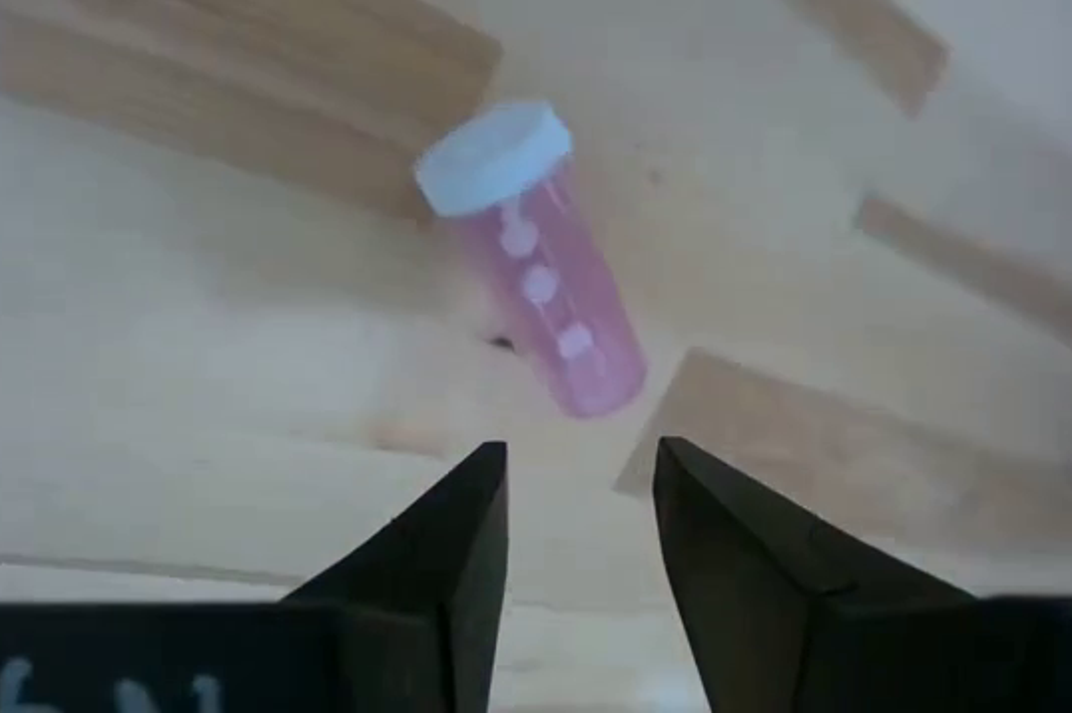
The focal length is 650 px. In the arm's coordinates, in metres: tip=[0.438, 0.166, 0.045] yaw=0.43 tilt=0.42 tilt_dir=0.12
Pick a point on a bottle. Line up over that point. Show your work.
Bottle: at (542, 295)
Spot straight below the gripper: (488, 352)
Offset right in the image ≈ 0.010 m
Offset up in the image ≈ 0.015 m
Image right, in the arm's axes = (cos(yaw), sin(yaw)) = (cos(0.43), sin(0.43)) = (0.909, 0.417)
Image up, in the arm's axes = (-sin(yaw), cos(yaw)) = (-0.417, 0.909)
Move = offset right × image right + offset up × image up = 0.010 × (0.909, 0.417) + 0.015 × (-0.417, 0.909) = (0.003, 0.018) m
Target = tip + move = (0.438, 0.166) + (0.003, 0.018) = (0.441, 0.184) m
Distance to move = √(0.003² + 0.018²) = 0.018 m
Already lined up (within 0.02 m)? 0.018 < 0.02, so yes
